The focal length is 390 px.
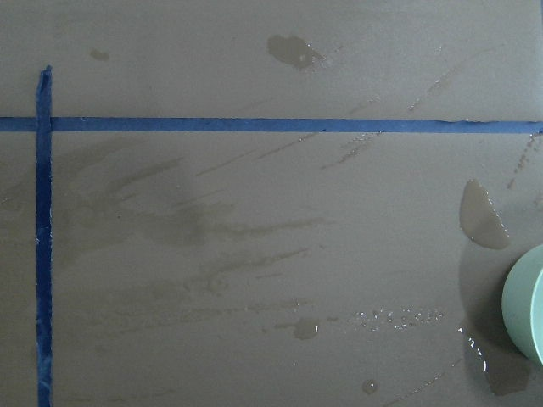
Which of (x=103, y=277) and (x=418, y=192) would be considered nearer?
(x=103, y=277)

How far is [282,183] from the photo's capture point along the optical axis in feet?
0.96

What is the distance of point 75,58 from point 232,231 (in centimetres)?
16.5

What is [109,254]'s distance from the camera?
0.904 ft

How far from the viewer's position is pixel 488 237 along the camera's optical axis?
31.5cm

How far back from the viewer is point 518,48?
1.064 ft

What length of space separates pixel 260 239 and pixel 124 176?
0.11 meters

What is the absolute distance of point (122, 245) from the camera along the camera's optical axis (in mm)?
277

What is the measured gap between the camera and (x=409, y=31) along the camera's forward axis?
0.31 metres

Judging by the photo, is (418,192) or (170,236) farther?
(418,192)

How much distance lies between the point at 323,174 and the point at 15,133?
219 millimetres

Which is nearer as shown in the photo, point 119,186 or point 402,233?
point 119,186

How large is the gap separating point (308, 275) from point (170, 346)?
0.363 ft

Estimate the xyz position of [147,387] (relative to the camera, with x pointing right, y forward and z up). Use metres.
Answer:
(-0.087, 0.276, -0.127)

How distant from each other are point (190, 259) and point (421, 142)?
0.20 m

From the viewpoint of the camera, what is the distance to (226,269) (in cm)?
28.6

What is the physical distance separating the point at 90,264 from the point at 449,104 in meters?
0.30

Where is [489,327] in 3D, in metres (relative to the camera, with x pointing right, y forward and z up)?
(0.173, 0.312, -0.097)

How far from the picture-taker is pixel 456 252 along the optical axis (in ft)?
1.02

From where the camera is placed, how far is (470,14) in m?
0.32

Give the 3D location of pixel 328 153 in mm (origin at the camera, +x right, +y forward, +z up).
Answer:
(43, 300, 39)
